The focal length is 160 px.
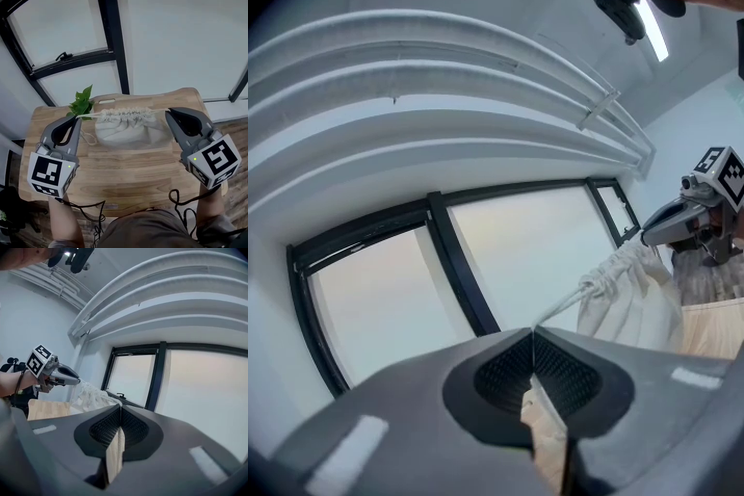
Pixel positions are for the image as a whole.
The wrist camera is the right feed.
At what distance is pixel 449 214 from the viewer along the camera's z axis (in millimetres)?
942

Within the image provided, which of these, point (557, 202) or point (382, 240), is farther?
point (557, 202)

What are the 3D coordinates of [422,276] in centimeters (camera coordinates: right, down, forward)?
(-37.7, 14.7, 79.3)

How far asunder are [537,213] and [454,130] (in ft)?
2.60

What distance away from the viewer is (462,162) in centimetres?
72.2

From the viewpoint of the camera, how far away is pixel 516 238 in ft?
3.43

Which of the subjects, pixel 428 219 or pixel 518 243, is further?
pixel 518 243

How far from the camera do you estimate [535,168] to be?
100.0 cm

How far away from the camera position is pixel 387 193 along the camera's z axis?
69.5 cm

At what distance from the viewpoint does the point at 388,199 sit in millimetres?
737

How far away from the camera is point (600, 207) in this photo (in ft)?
4.91

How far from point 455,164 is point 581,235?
3.869ft

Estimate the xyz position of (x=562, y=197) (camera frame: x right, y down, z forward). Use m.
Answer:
(0.612, -0.478, 1.349)

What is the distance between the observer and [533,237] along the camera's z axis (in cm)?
109.4

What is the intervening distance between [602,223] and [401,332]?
6.419 ft

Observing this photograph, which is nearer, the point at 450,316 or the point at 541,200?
the point at 450,316

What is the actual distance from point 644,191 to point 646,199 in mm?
167
